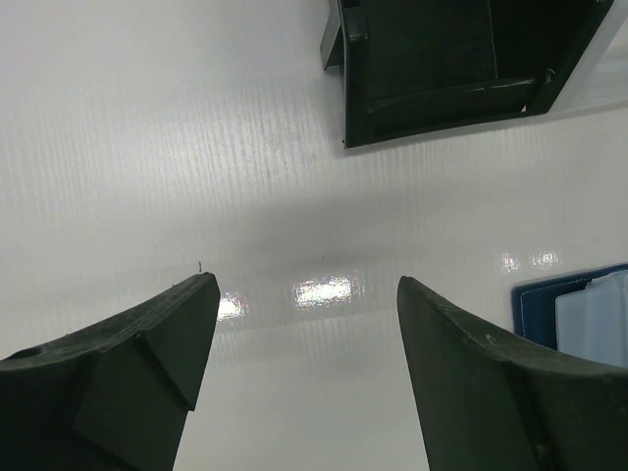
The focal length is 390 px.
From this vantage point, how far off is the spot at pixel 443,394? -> 92 millimetres
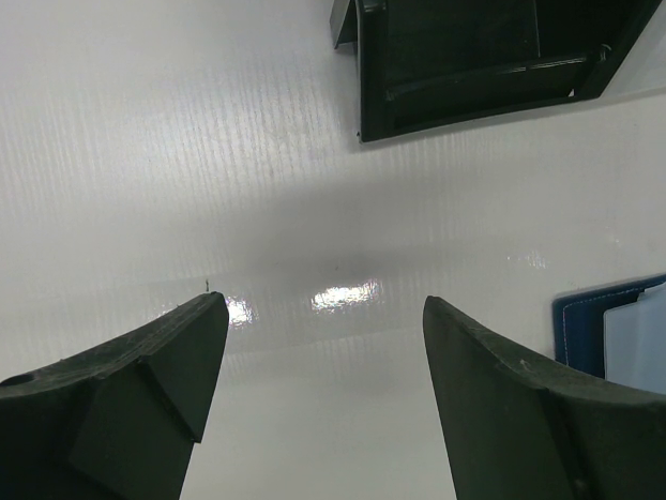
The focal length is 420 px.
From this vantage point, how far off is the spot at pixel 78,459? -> 66 millimetres
